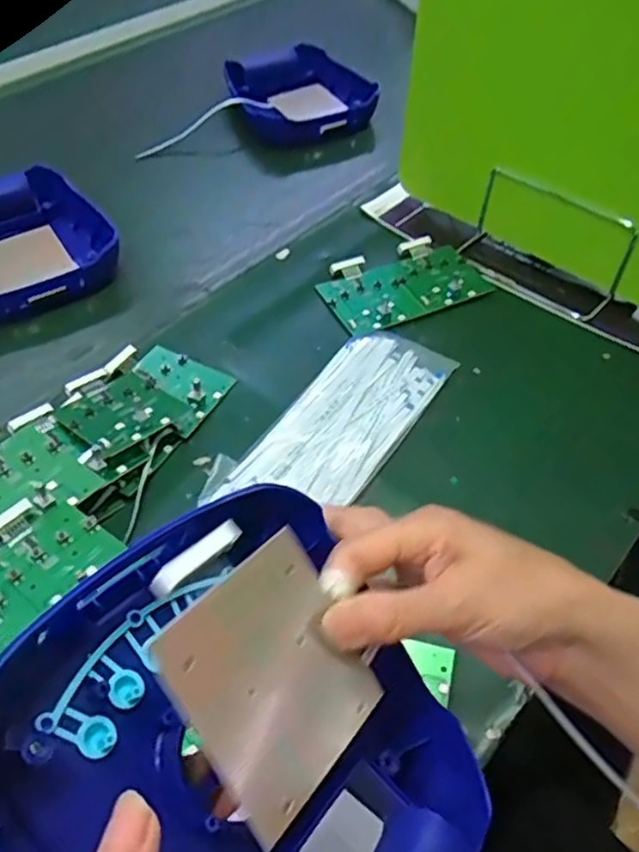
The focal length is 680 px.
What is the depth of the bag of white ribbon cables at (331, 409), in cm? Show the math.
Edges: (200, 504), (393, 333)
True size ≈ 20.2 cm
Size in pixels = √((393 - 200)² + (504 - 333)²) = 258 px
Depth = focal length × true size / size in pixels = 680 × 20.2 / 258 = 53.2 cm
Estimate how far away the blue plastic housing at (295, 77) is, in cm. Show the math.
Edges: (228, 92), (379, 92)
True size ≈ 20.2 cm
Size in pixels = 379 - 228 = 151 px
Depth = focal length × true size / size in pixels = 680 × 20.2 / 151 = 91.0 cm
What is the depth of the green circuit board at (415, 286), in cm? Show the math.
Edges: (329, 309), (477, 270)
True size ≈ 14.6 cm
Size in pixels = √((477 - 329)² + (309 - 270)²) = 153 px
Depth = focal length × true size / size in pixels = 680 × 14.6 / 153 = 64.9 cm
